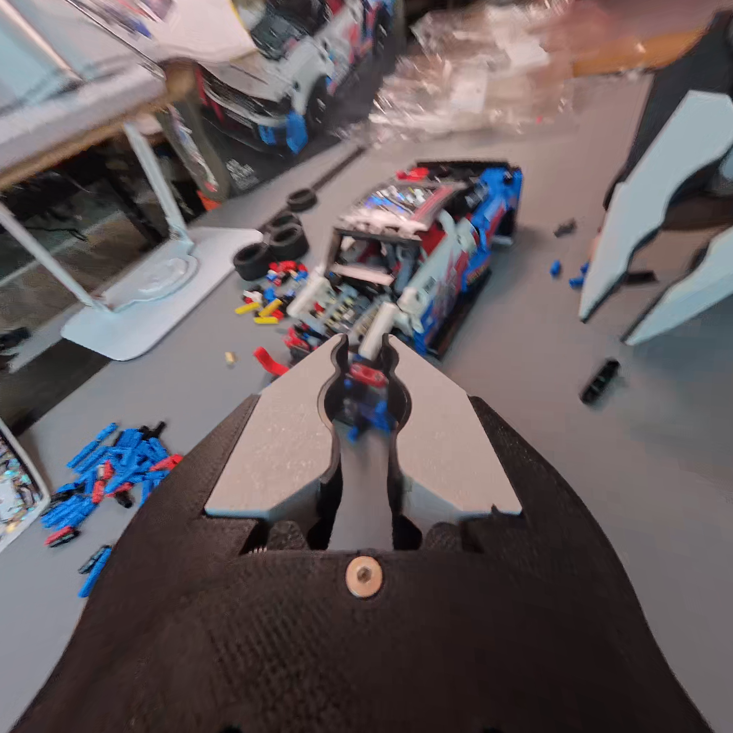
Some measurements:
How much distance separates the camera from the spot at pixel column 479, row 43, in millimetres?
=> 423 mm
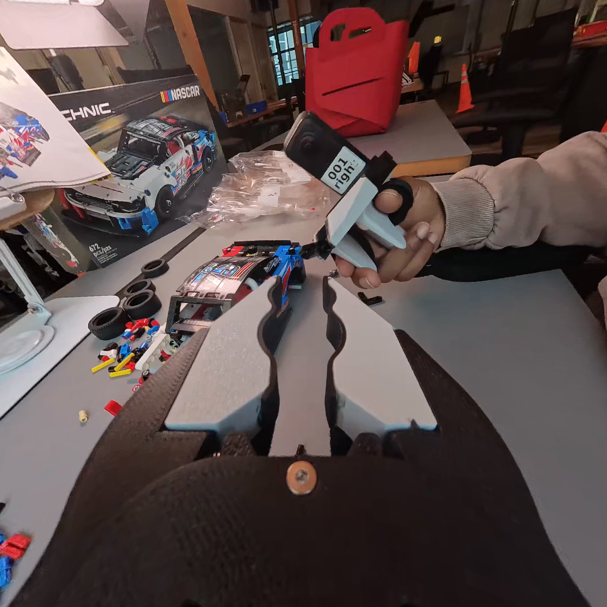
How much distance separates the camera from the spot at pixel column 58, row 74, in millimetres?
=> 470 mm
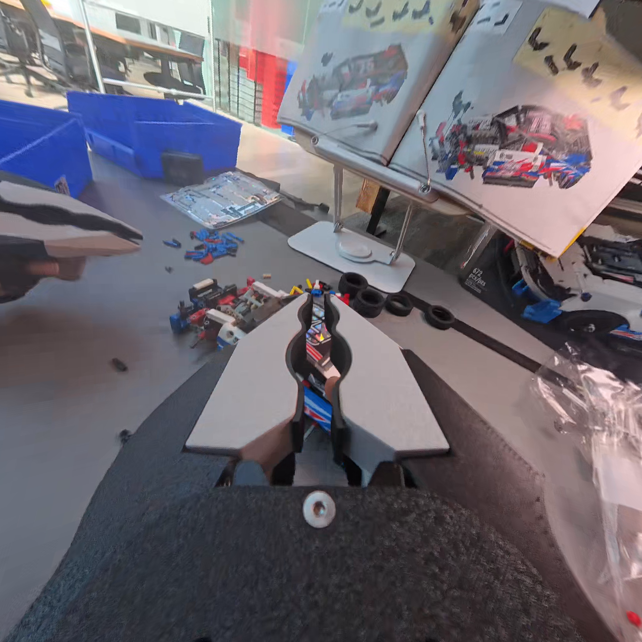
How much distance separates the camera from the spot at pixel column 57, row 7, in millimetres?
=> 2685 mm
